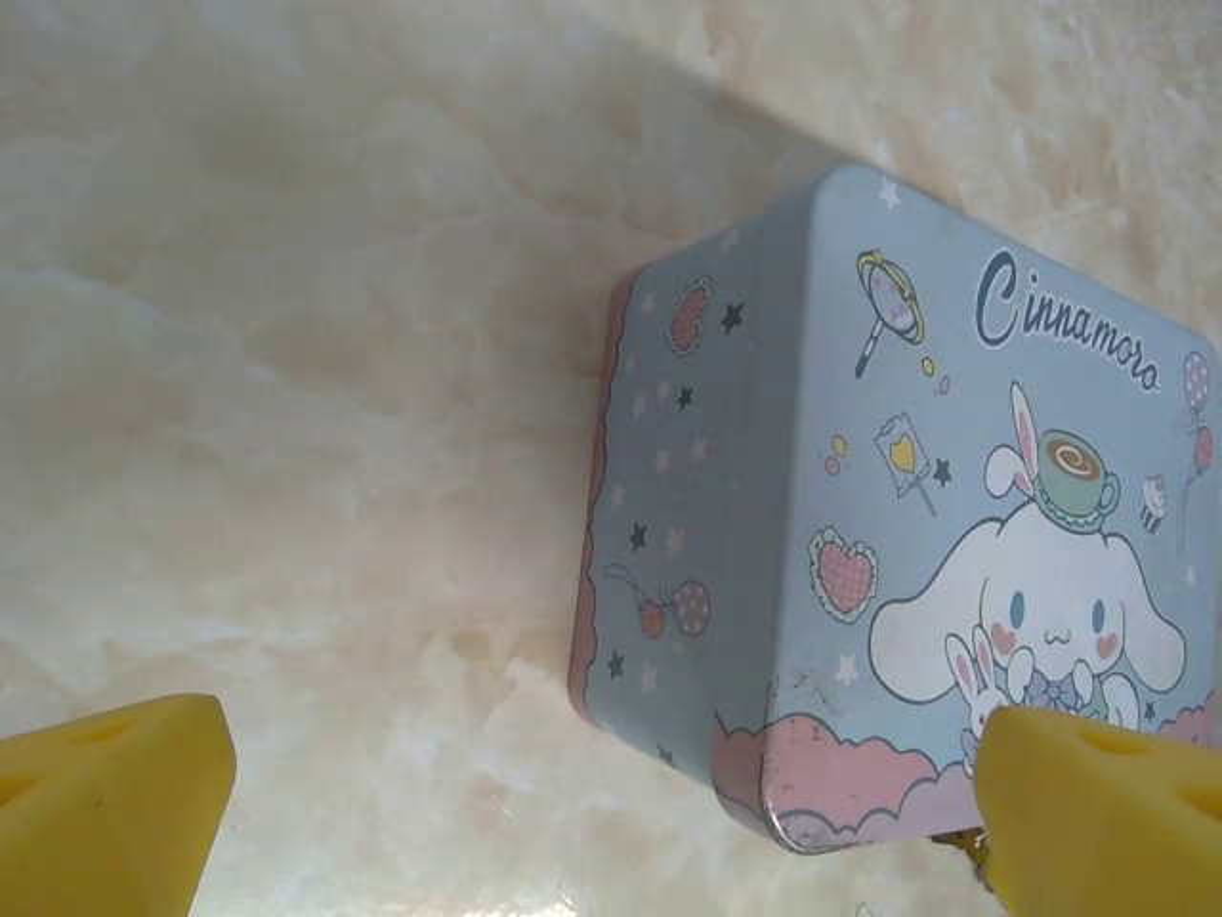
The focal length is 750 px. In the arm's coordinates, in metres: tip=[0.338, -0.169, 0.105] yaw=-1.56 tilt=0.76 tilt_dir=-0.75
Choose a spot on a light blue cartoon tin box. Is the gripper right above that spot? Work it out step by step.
Light blue cartoon tin box: at (905, 488)
Going straight down, the gripper lands at: (387, 637)
Error right in the image: about 0.078 m
Error up in the image: about 0.033 m
Image right, in the arm's axes = (cos(yaw), sin(yaw)) = (cos(-1.56), sin(-1.56)) = (0.011, -1.000)
Image up, in the arm's axes = (-sin(yaw), cos(yaw)) = (1.000, 0.011)
Move = error right * image right + error up * image up = 0.078 * (0.011, -1.000) + 0.033 * (1.000, 0.011) = (0.034, -0.078) m
Goal = tip + move = (0.338, -0.169) + (0.034, -0.078) = (0.372, -0.247) m
Distance to move = sqrt(0.034^2 + (-0.078)^2) = 0.085 m
Lined up (within 0.02 m)? 0.085 >= 0.02, so no
